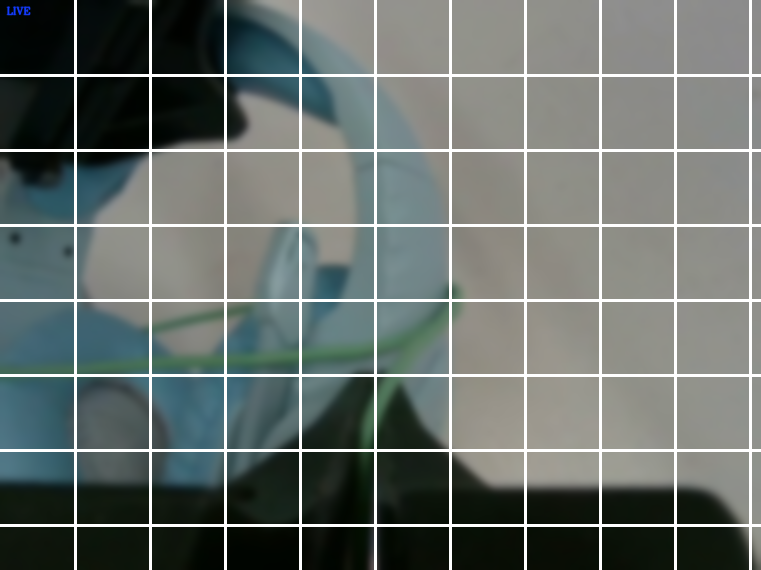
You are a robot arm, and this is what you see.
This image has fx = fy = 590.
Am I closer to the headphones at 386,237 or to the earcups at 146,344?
The headphones is nearest.
